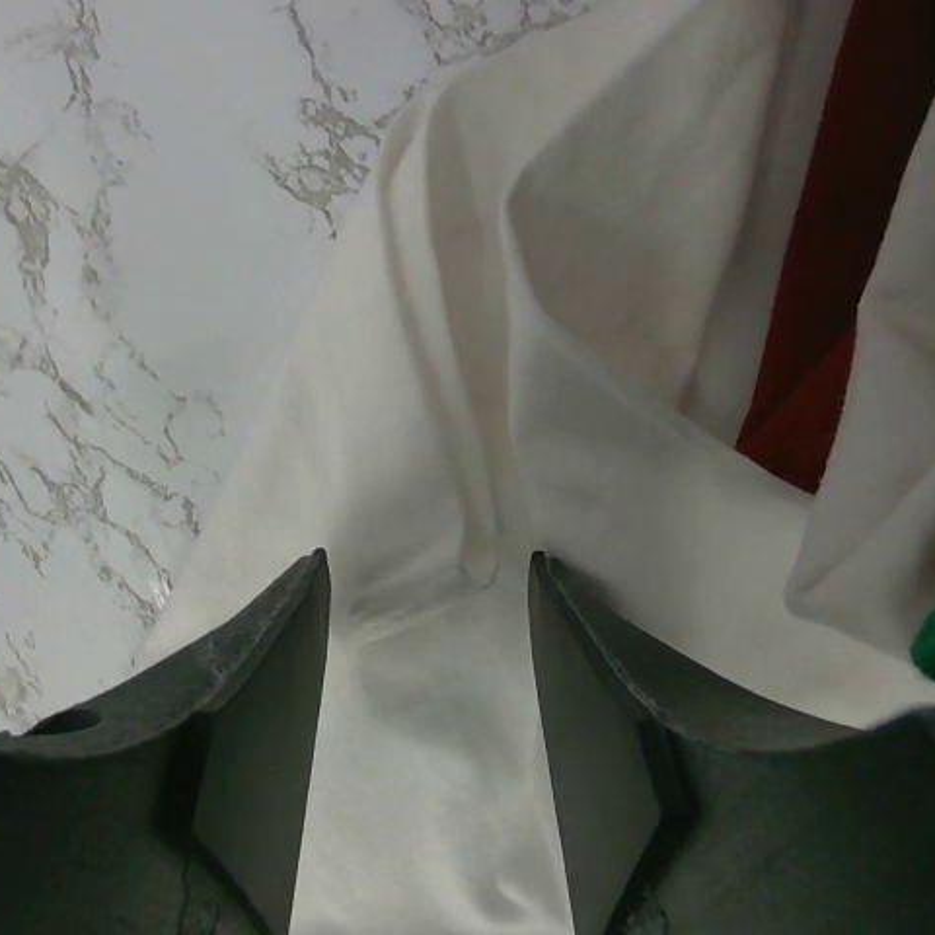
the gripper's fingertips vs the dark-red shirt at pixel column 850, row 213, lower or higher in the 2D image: lower
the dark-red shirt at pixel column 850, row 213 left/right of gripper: right
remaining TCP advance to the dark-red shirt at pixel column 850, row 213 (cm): 3.1
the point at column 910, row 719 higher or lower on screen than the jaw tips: lower
